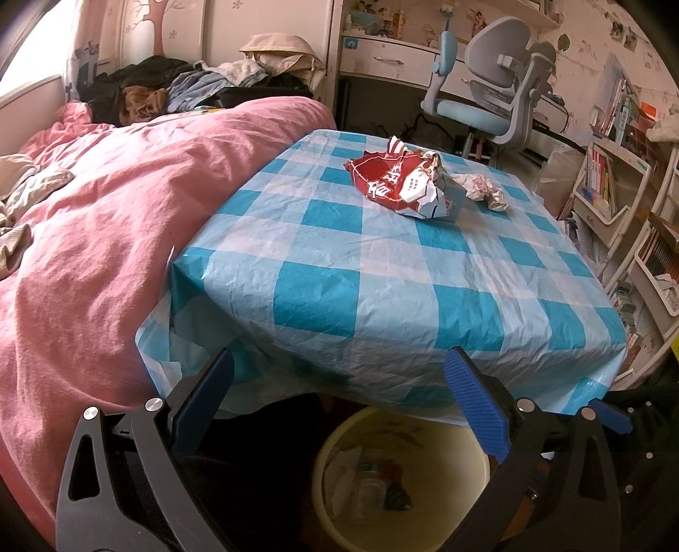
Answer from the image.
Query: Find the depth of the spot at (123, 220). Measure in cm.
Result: 17.8 cm
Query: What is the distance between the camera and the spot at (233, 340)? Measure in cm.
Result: 20.6 cm
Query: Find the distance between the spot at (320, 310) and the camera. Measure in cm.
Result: 16.8 cm
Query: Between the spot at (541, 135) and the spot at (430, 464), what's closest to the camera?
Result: the spot at (430, 464)
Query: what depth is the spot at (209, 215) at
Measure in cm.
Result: 22.9 cm
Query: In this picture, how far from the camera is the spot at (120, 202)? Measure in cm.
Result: 19.2 cm
